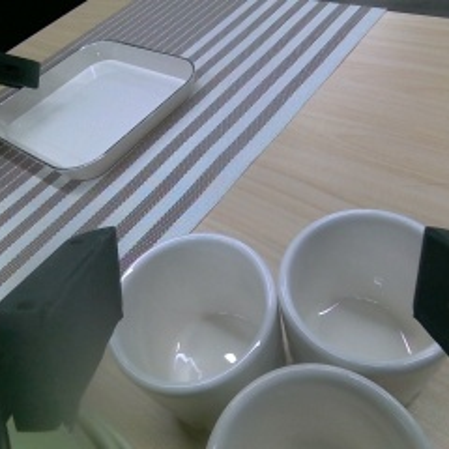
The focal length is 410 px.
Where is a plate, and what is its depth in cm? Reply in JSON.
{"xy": [75, 120], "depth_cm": 35.7}
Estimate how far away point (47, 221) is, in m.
0.28
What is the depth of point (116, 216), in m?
0.28
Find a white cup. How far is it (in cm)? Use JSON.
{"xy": [197, 333], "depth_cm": 21.1}
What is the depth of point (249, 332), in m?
0.21
